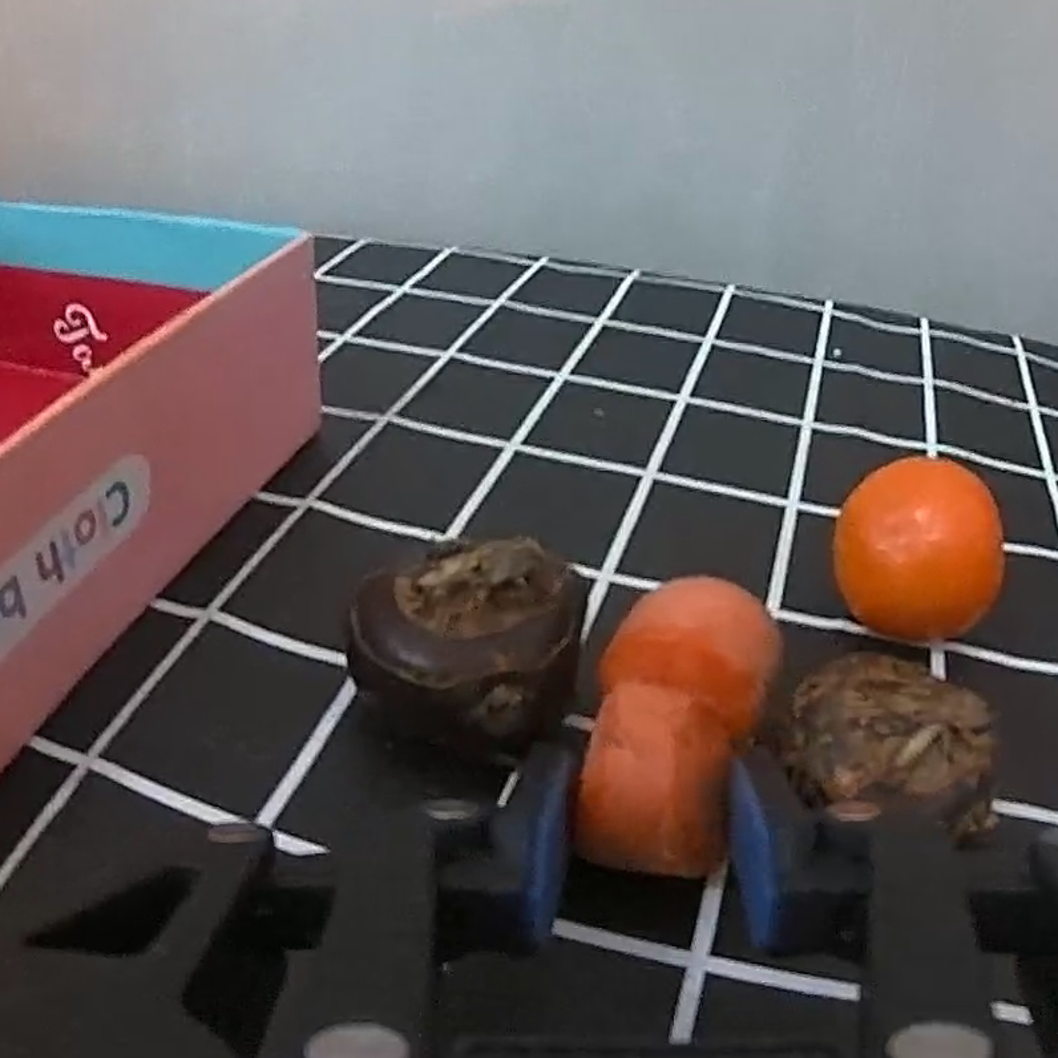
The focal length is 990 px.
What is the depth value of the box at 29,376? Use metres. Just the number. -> 0.281
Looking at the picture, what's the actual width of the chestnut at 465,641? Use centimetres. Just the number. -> 4.3
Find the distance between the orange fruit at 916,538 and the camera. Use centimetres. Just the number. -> 20.5
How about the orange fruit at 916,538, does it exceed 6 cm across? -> No.
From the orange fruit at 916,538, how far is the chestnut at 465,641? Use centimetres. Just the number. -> 9.6
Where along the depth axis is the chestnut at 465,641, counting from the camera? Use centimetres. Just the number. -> 17.3
